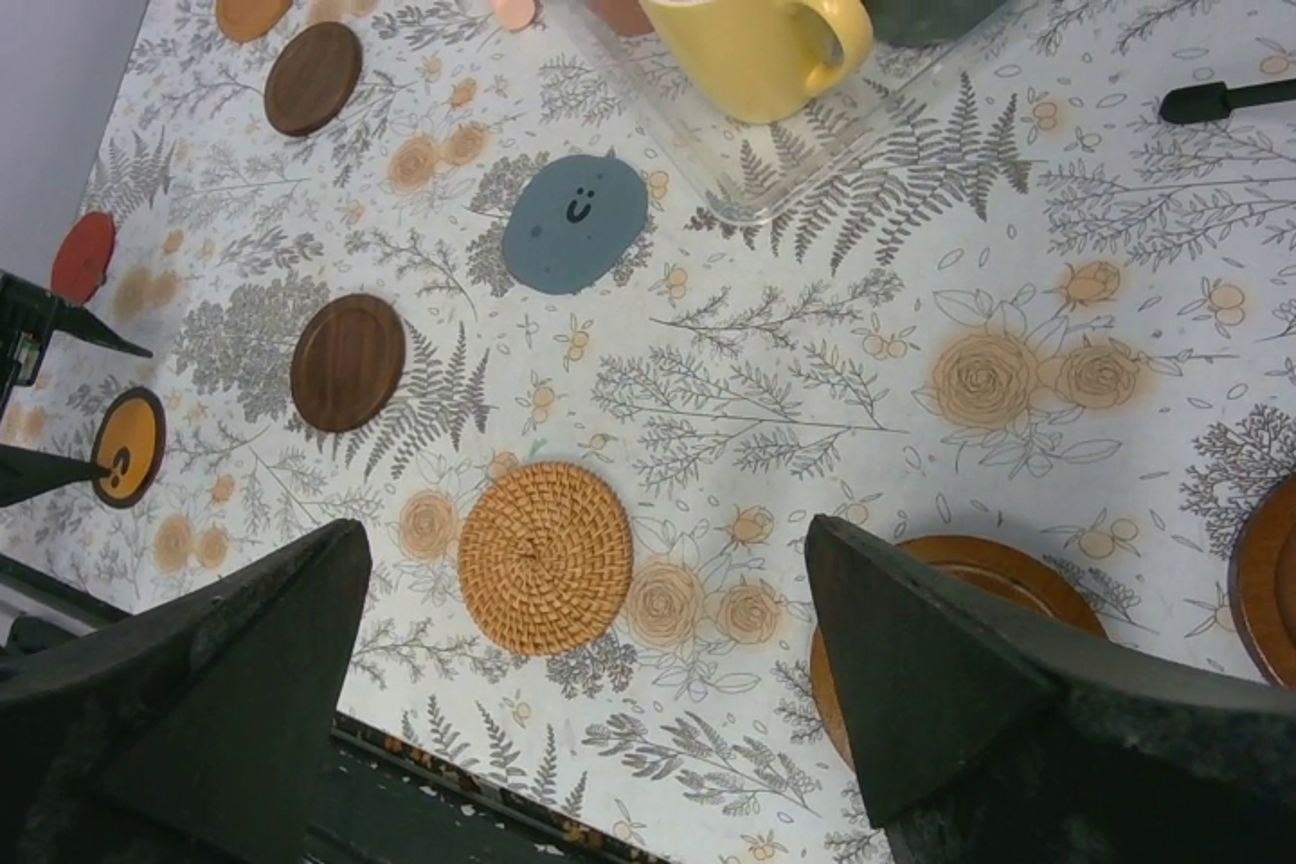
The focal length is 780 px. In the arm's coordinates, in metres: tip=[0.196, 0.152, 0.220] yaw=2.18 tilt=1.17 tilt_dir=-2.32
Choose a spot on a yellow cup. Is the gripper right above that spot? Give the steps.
Yellow cup: at (744, 44)
Going straight down, the gripper lands at: (816, 590)
Offset right in the image: about 0.001 m
Offset up in the image: about 0.226 m
Image right, in the arm's axes = (cos(yaw), sin(yaw)) = (cos(2.18), sin(2.18)) = (-0.572, 0.820)
Image up, in the arm's axes = (-sin(yaw), cos(yaw)) = (-0.820, -0.572)
Move = offset right * image right + offset up * image up = 0.001 * (-0.572, 0.820) + 0.226 * (-0.820, -0.572) = (-0.186, -0.128) m
Target = tip + move = (0.196, 0.152) + (-0.186, -0.128) = (0.010, 0.024) m
Length of the move = sqrt((-0.186)^2 + (-0.128)^2) = 0.226 m
Lined up (within 0.02 m)? 0.226 >= 0.02, so no
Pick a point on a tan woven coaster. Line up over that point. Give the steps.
Tan woven coaster: at (542, 558)
Going straight down, the gripper lands at: (816, 590)
Offset right in the image: about -0.134 m
Offset up in the image: about 0.020 m
Image right, in the arm's axes = (cos(yaw), sin(yaw)) = (cos(2.18), sin(2.18)) = (-0.572, 0.820)
Image up, in the arm's axes = (-sin(yaw), cos(yaw)) = (-0.820, -0.572)
Move = offset right * image right + offset up * image up = -0.134 * (-0.572, 0.820) + 0.020 * (-0.820, -0.572) = (0.060, -0.121) m
Target = tip + move = (0.196, 0.152) + (0.060, -0.121) = (0.256, 0.031) m
Length of the move = sqrt(0.060^2 + (-0.121)^2) = 0.135 m
Lined up before moving (within 0.02 m)? 0.135 >= 0.02, so no
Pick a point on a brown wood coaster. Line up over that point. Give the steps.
Brown wood coaster: at (346, 360)
Going straight down, the gripper lands at: (816, 590)
Offset right in the image: about -0.274 m
Offset up in the image: about 0.149 m
Image right, in the arm's axes = (cos(yaw), sin(yaw)) = (cos(2.18), sin(2.18)) = (-0.572, 0.820)
Image up, in the arm's axes = (-sin(yaw), cos(yaw)) = (-0.820, -0.572)
Move = offset right * image right + offset up * image up = -0.274 * (-0.572, 0.820) + 0.149 * (-0.820, -0.572) = (0.035, -0.310) m
Target = tip + move = (0.196, 0.152) + (0.035, -0.310) = (0.231, -0.158) m
Length of the move = sqrt(0.035^2 + (-0.310)^2) = 0.312 m
Lined up before moving (within 0.02 m)? 0.312 >= 0.02, so no
